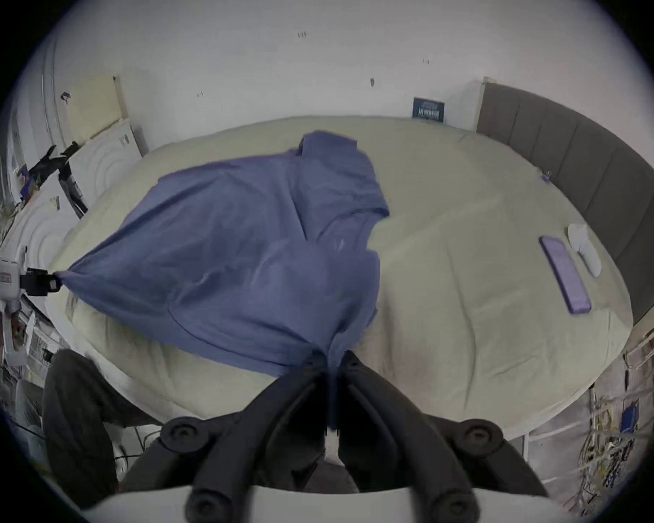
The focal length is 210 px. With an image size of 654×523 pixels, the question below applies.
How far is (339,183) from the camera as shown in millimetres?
337

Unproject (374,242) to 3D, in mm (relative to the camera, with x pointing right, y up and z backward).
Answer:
(61, 25, -262)

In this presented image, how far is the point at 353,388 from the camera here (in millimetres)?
70

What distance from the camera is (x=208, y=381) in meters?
0.163

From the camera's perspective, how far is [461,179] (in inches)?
14.23

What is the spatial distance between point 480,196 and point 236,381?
0.486m

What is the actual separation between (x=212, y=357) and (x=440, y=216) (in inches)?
13.82

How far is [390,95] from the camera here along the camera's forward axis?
0.792m

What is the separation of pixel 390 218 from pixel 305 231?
0.409 feet

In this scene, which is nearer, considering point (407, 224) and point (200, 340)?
point (200, 340)

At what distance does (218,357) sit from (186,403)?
74mm

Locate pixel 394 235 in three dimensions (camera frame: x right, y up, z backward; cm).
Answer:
(9.0, 3.5, -26.7)

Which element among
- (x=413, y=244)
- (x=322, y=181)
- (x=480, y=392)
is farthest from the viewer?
(x=322, y=181)

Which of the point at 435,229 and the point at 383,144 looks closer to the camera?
the point at 435,229

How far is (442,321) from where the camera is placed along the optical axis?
7.38 inches

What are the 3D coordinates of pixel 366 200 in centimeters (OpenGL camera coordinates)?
(6.2, 9.6, -31.1)

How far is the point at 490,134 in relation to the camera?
0.630 meters

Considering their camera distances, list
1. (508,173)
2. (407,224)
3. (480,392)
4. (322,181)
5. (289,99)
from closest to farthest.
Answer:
(480,392), (407,224), (322,181), (508,173), (289,99)

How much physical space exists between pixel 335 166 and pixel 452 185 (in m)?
0.237

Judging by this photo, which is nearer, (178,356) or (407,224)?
(178,356)

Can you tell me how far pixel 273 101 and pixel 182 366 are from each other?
1185mm

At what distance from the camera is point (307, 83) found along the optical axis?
2.573ft

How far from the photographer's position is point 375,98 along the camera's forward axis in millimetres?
817
